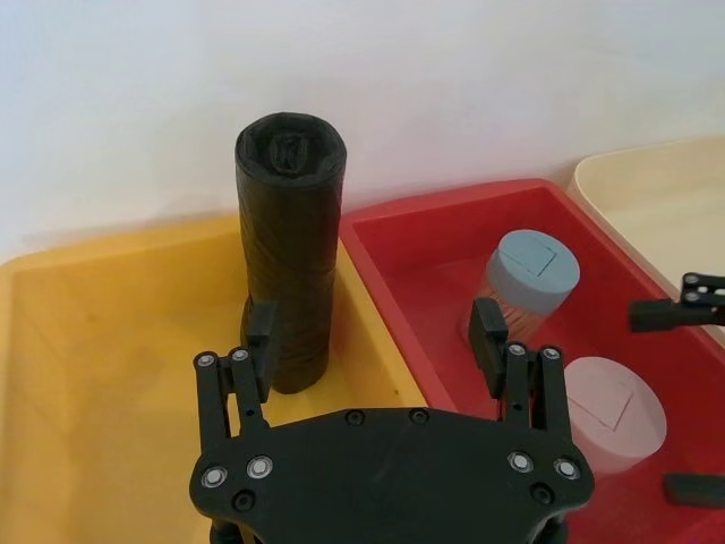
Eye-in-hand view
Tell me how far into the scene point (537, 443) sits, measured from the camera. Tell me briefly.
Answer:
Close to 10.5 cm.
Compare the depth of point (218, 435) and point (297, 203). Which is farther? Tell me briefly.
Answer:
That's point (297, 203).
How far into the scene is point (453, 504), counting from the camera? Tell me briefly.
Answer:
9.2 cm.
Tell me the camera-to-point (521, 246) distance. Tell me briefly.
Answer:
Somewhere near 27.9 cm.
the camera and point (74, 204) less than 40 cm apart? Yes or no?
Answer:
Yes
